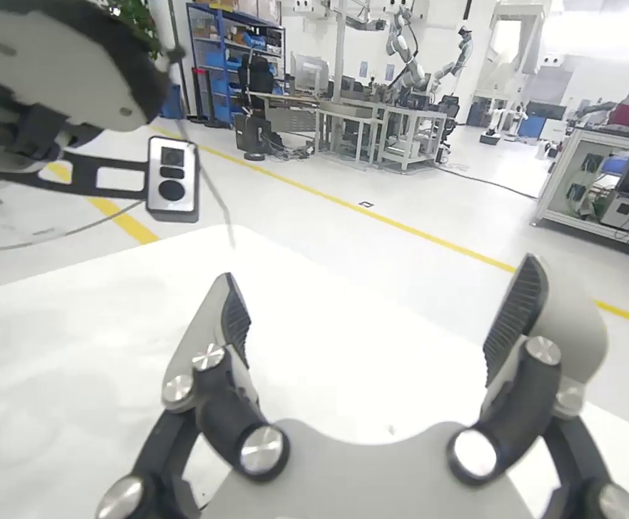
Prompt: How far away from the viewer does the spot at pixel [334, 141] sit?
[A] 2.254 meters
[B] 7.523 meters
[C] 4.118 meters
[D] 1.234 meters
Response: C

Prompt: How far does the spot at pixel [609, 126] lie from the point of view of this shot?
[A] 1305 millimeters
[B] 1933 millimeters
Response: B

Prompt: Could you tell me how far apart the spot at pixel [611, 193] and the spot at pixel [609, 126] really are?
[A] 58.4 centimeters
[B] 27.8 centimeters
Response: A

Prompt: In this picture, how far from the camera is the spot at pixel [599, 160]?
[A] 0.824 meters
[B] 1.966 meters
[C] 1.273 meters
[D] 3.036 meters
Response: B

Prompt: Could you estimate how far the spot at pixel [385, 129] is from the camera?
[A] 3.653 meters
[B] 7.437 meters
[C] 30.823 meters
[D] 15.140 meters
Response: A

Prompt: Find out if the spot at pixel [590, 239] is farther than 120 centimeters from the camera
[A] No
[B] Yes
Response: B

